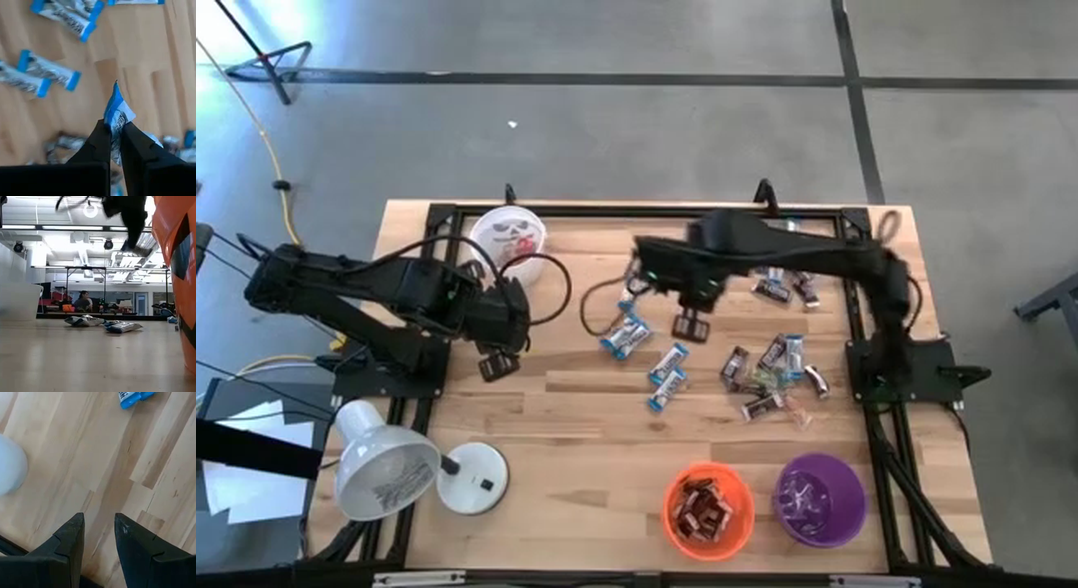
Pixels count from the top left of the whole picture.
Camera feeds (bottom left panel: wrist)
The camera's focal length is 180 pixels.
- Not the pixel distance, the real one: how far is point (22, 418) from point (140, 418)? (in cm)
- 22.7 cm
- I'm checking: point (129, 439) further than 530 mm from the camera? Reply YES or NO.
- NO
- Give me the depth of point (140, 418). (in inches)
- 12.3 in
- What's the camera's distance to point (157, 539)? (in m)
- 0.073 m
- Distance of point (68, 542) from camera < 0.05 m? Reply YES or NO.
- NO
